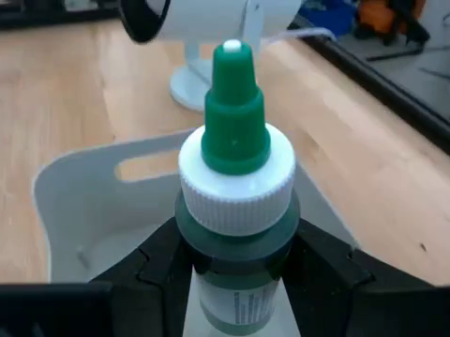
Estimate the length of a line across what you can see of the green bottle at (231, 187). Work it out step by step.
Actual size ≈ 2.6 cm
Edge pixels: (182, 187), (292, 187)
Size in the image = 292 - 182 = 110 px
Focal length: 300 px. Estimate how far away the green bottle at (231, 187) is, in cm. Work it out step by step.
Distance from the camera = focal length * actual size / size in the image = 300 * 2.6 / 110 = 7.1 cm
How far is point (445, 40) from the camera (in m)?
2.501
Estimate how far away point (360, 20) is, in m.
2.416
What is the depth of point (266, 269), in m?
0.082
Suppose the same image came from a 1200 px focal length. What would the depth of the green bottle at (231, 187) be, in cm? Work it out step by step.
Distance from the camera = focal length * actual size / size in the image = 1200 * 2.6 / 110 = 28.4 cm
